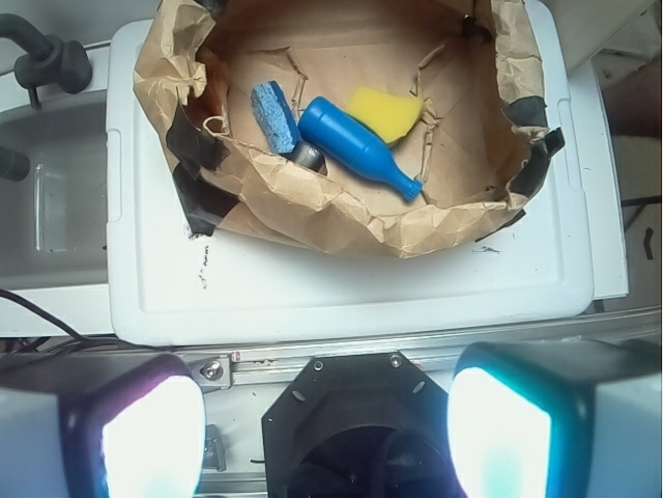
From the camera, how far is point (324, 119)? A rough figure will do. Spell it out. nine inches
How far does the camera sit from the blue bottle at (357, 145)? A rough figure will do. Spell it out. nine inches
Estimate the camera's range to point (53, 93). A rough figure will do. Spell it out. twelve inches
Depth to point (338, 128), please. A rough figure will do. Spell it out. nine inches
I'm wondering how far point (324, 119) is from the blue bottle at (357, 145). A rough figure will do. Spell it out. one inch
